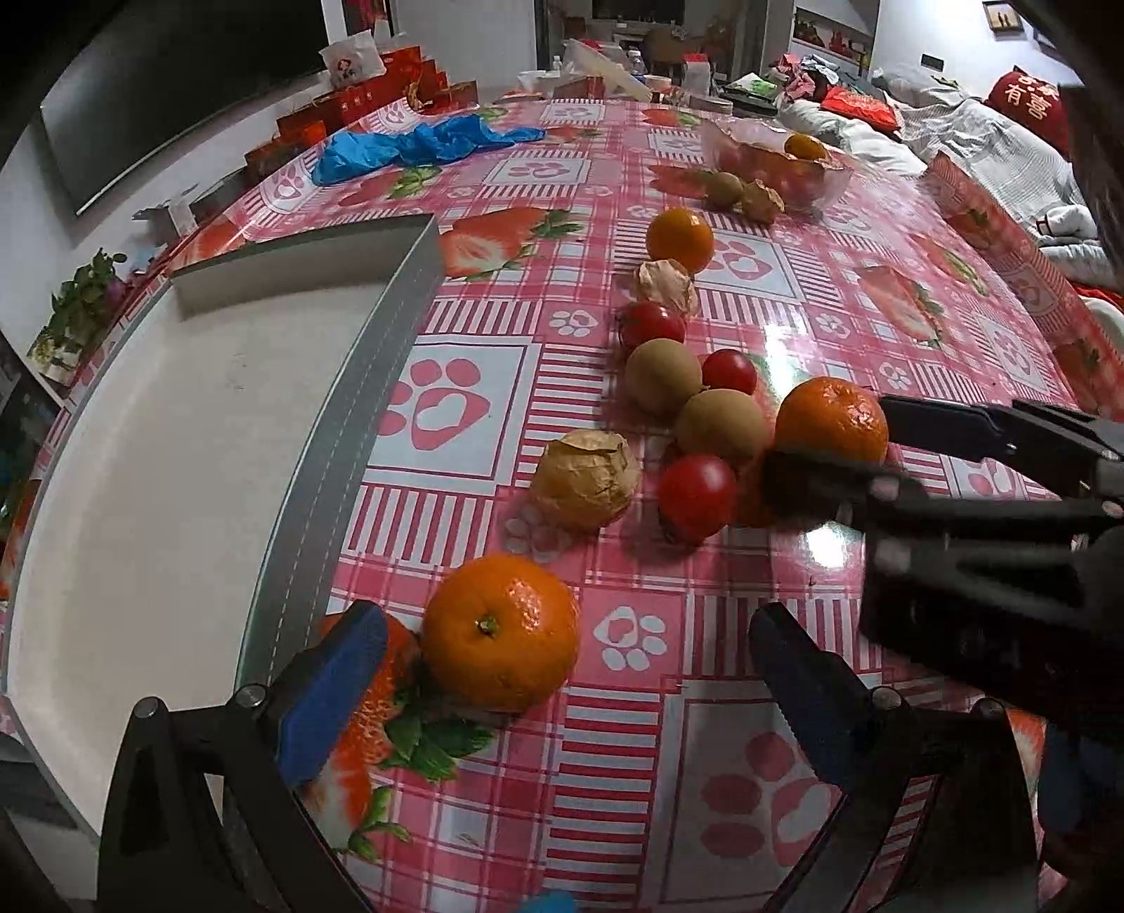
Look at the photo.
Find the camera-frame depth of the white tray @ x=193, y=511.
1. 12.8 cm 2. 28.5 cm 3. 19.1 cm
1.
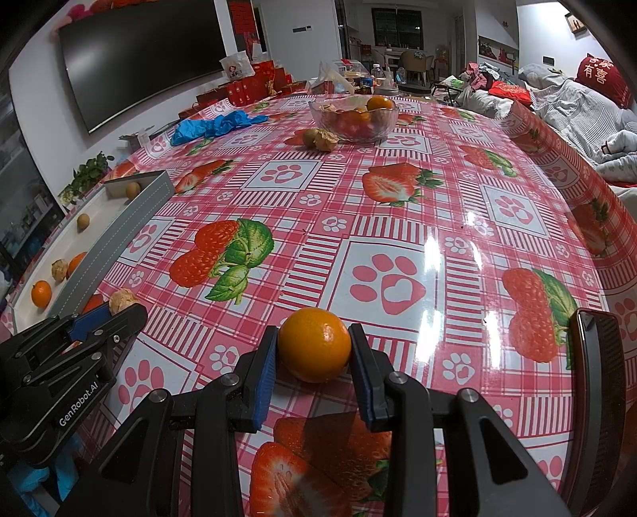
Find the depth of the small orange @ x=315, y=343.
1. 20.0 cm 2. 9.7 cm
2.
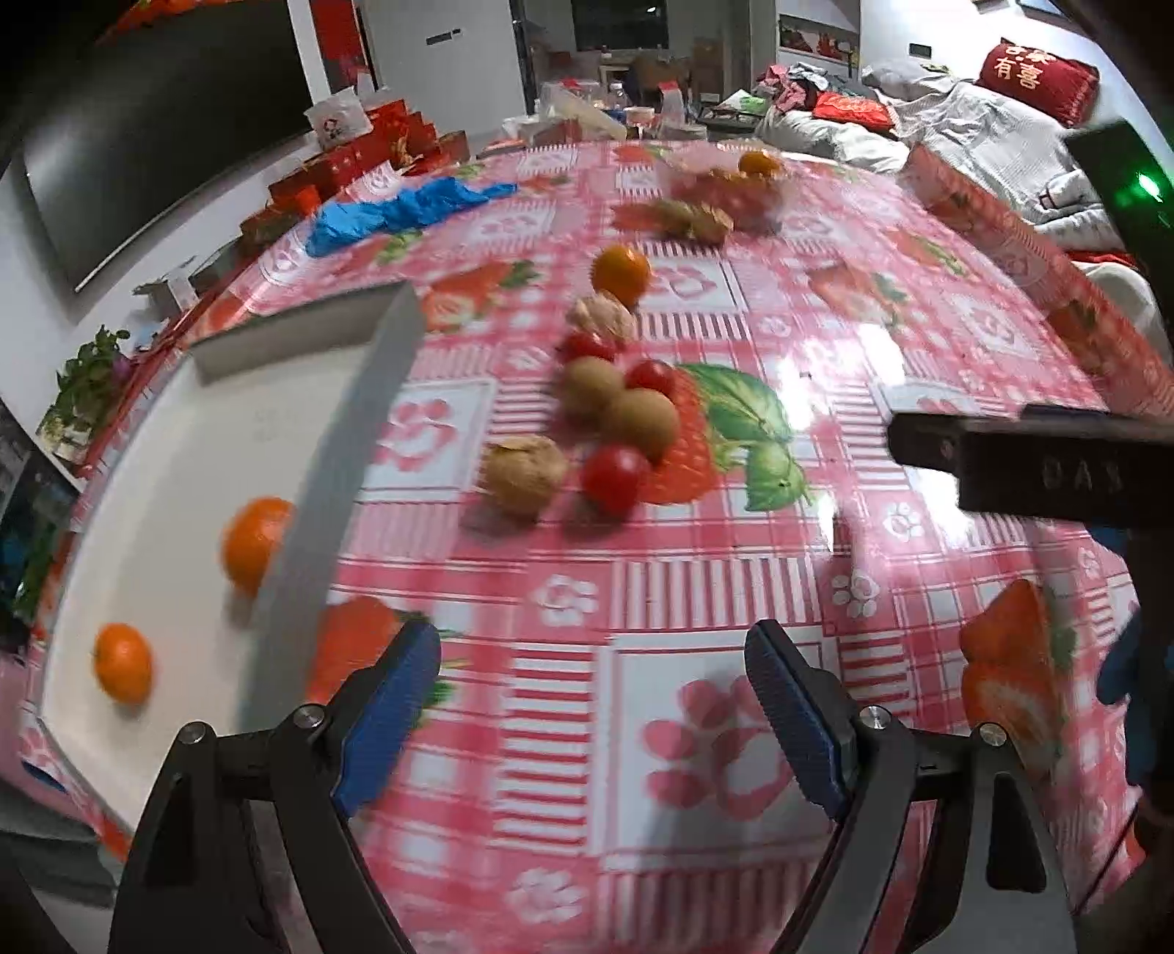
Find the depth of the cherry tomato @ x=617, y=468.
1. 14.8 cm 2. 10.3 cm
1.
